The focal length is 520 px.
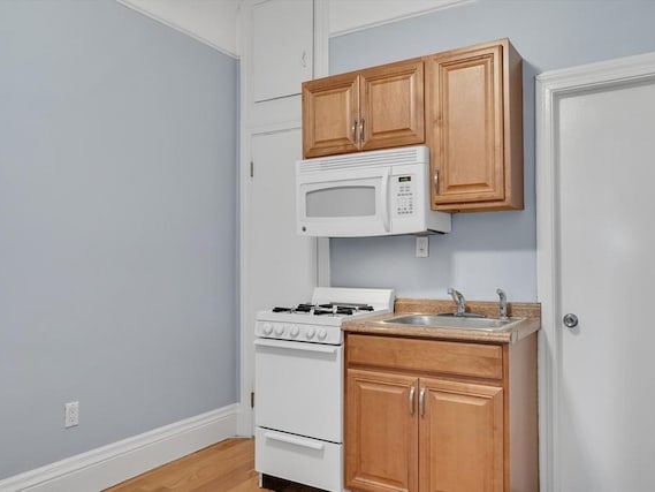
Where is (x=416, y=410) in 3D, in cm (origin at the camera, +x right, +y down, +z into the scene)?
(38, 71, 227)

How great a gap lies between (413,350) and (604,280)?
3.27 ft

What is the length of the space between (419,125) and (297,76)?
3.78 ft

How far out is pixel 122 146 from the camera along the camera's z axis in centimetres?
289

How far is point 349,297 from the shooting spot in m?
3.05

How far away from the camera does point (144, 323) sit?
299 cm

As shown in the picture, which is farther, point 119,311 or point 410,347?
point 119,311

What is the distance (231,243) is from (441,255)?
148cm

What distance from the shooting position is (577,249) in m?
2.54

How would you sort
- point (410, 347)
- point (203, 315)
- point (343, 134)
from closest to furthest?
point (410, 347), point (343, 134), point (203, 315)

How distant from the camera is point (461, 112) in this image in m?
2.48

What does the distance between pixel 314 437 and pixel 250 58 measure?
2.52 metres

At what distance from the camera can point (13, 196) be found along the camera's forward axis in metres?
2.37

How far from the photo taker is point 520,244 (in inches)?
104

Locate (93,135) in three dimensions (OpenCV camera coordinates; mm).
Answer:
(-1216, -575, 2732)

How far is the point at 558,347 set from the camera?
256cm

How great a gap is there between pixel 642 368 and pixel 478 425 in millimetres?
883

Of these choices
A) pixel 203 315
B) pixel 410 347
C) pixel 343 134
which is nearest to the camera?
pixel 410 347

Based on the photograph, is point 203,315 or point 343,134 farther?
point 203,315

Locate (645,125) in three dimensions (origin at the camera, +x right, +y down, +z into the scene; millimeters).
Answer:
(1458, -555, 2405)

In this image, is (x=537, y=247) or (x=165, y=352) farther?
(x=165, y=352)

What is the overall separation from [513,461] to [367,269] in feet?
4.32

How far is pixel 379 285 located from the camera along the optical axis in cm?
304
